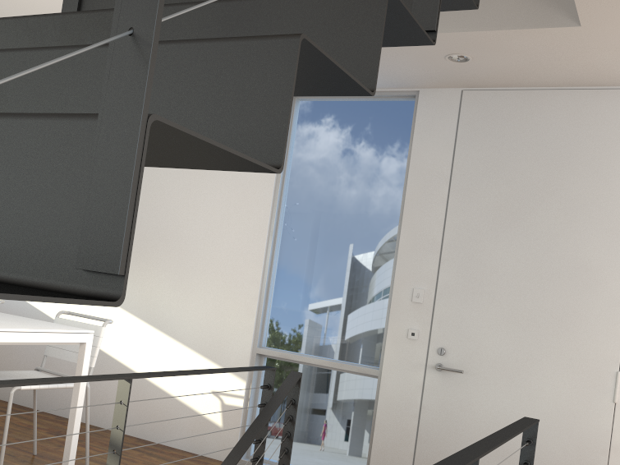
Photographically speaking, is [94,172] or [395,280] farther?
[395,280]

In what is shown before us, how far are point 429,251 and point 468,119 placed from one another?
27.9 inches

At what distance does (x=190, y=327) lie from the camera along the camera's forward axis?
14.3ft

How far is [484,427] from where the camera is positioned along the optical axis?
3.56 metres

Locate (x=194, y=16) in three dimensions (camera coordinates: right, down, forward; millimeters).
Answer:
(-197, -366, 1246)

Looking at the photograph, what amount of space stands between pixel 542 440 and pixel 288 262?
1660mm

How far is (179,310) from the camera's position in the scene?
174 inches

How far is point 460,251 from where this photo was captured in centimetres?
374

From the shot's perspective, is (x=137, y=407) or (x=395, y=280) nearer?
(x=395, y=280)

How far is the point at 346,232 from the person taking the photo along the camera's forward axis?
4097 mm

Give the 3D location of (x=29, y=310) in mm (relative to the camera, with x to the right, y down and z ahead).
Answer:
(-1952, 538, 4962)

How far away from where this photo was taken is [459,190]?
12.4 feet

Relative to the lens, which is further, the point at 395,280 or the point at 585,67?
the point at 395,280

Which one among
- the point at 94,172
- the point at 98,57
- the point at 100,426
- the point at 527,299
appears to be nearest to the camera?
the point at 94,172

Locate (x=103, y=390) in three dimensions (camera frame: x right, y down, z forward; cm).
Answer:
(-133, 102, 459)

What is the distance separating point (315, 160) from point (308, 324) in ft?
3.11

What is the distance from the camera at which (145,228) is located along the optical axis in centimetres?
462

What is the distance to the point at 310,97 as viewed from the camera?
4.29m

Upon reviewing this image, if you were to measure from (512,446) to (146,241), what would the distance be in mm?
2497

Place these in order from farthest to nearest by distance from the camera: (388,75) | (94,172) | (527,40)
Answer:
(388,75), (527,40), (94,172)

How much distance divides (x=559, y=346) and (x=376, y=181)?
130 cm

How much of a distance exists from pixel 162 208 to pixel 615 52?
2.71m

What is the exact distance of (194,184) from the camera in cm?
450
